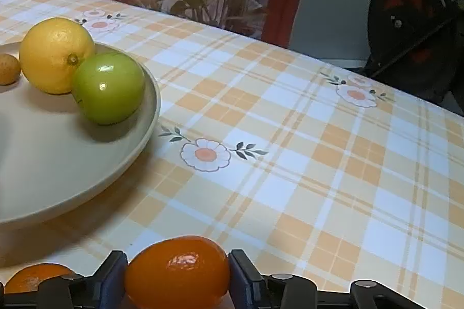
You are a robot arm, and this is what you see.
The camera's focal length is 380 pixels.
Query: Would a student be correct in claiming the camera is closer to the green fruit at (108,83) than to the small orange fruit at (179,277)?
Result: No.
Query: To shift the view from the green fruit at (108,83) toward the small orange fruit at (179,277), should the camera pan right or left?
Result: Right.
